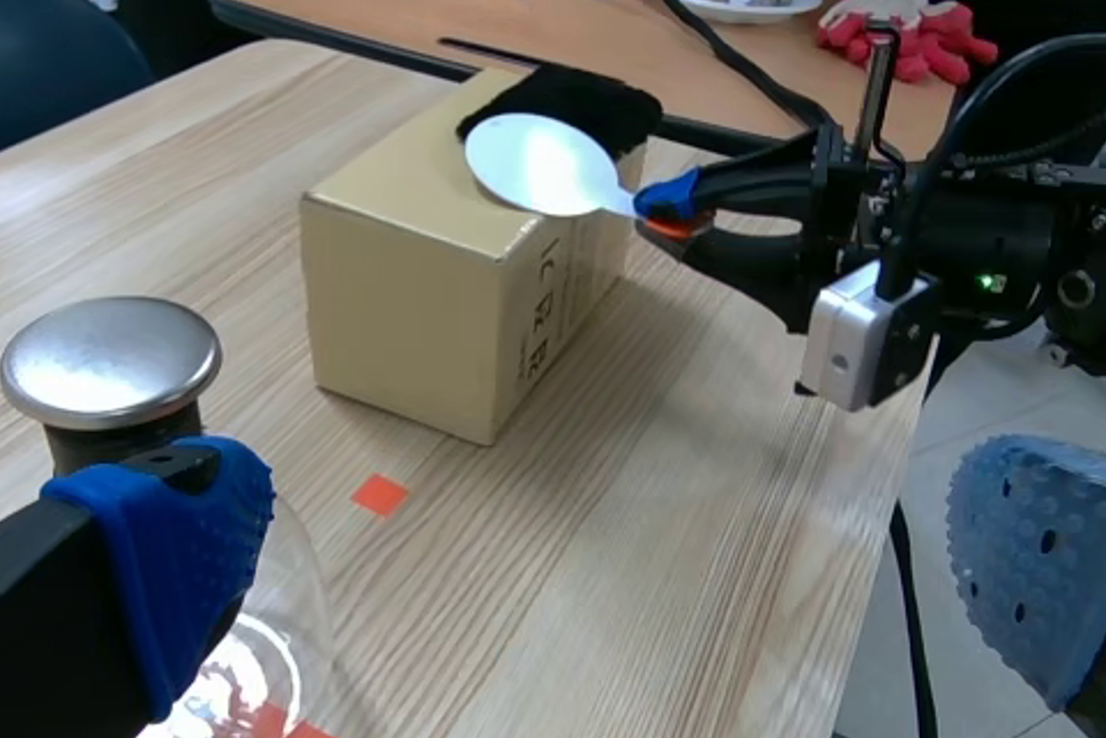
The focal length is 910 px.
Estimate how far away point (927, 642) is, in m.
1.32
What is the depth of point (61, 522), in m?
0.08
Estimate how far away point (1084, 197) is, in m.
0.33
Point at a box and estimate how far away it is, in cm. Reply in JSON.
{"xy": [448, 296], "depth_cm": 37.7}
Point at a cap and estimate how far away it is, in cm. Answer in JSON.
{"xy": [120, 363], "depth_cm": 21.4}
